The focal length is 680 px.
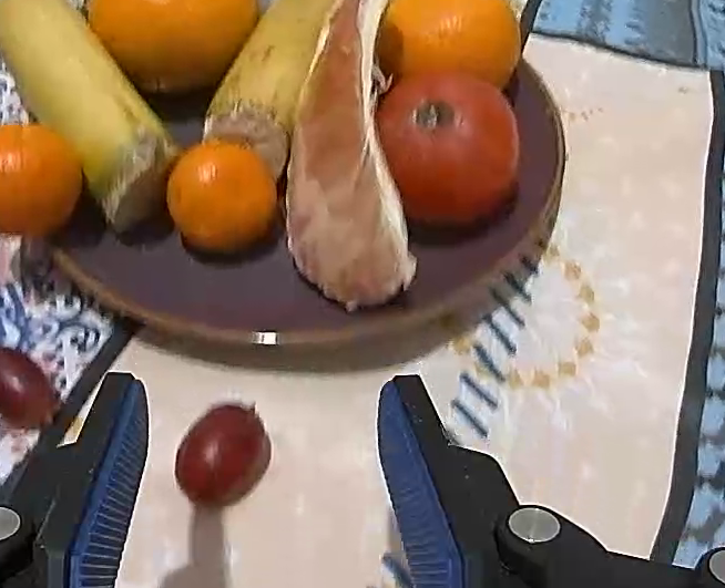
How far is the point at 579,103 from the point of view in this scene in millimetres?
263

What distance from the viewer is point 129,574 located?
156 millimetres

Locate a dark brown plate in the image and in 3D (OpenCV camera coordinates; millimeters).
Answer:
(278, 322), at (-23, 8, 185)

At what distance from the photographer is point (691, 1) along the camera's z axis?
33.1 cm

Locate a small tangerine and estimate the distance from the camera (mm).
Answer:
(223, 195), 198 mm

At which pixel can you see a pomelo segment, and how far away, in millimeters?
[348,173], 187 millimeters

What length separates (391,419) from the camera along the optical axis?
0.372 ft

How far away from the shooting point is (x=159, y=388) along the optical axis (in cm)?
18.9

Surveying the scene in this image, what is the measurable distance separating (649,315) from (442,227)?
7.4 centimetres

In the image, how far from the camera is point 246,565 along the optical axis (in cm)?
16.1

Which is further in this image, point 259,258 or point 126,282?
point 259,258

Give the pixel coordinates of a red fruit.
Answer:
[442, 145]

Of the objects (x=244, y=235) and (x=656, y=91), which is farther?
(x=656, y=91)

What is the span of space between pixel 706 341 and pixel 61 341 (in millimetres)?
205

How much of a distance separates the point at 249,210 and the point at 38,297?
0.252 feet

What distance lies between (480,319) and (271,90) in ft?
0.321

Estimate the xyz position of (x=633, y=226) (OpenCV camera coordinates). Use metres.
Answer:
(0.097, -0.022, 0.229)

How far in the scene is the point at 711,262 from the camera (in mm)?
220

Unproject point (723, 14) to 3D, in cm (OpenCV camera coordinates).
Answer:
(20.9, -14.8, 32.4)

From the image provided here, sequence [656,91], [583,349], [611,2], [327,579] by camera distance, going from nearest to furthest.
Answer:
[327,579] < [583,349] < [656,91] < [611,2]

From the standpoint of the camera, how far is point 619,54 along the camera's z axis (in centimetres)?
28.7
